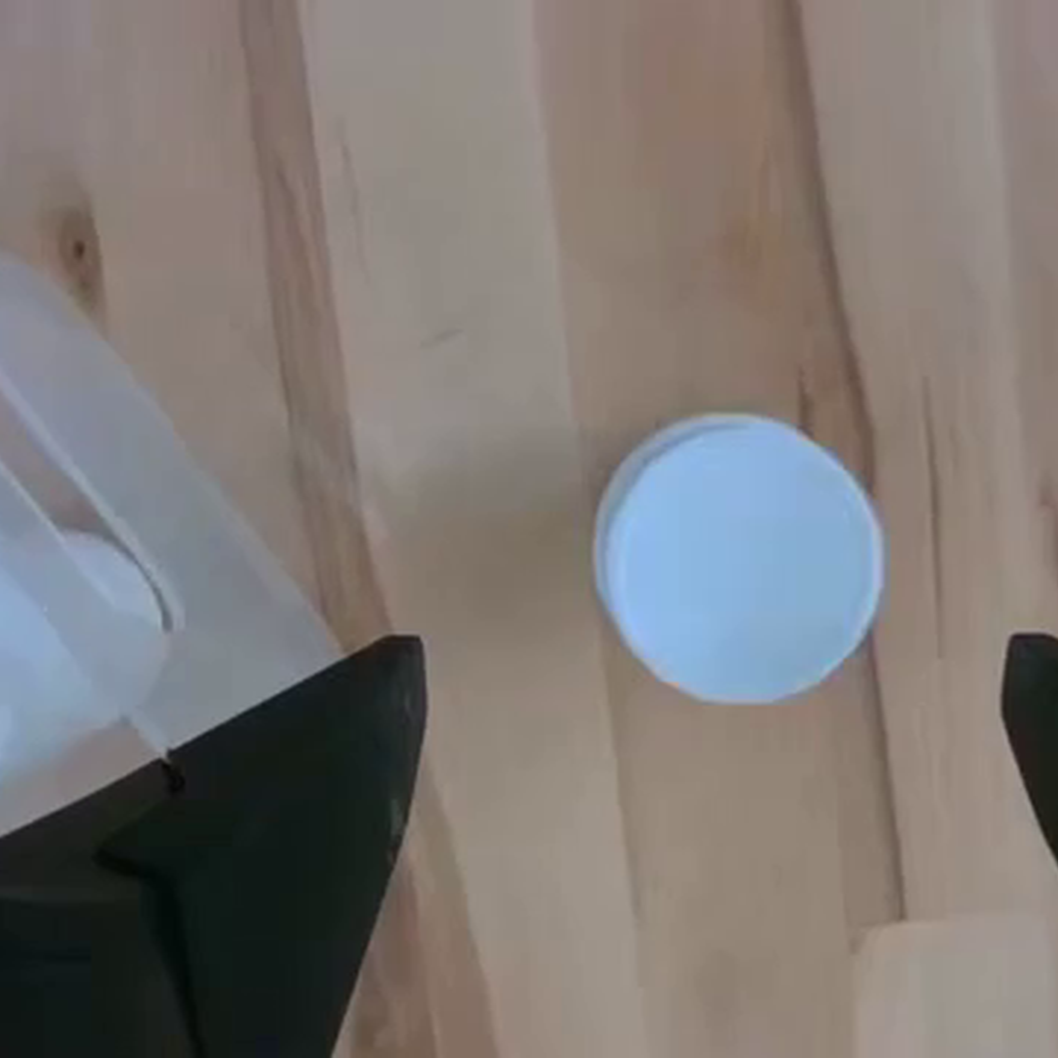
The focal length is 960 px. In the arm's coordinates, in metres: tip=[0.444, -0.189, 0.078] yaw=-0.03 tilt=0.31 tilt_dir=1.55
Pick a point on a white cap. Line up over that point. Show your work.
White cap: at (736, 524)
Spot straight below the gripper: (730, 657)
Offset right in the image ≈ 0.000 m
Offset up in the image ≈ 0.018 m
Image right, in the arm's axes = (cos(yaw), sin(yaw)) = (cos(-0.03), sin(-0.03)) = (1.000, -0.030)
Image up, in the arm's axes = (-sin(yaw), cos(yaw)) = (0.030, 1.000)
Move = offset right × image right + offset up × image up = 0.000 × (1.000, -0.030) + 0.018 × (0.030, 1.000) = (0.001, 0.018) m
Target = tip + move = (0.444, -0.189) + (0.001, 0.018) = (0.445, -0.171) m
Length of the move = √(0.001² + 0.018²) = 0.018 m
Lined up before moving (within 0.02 m)? 0.018 < 0.02, so yes
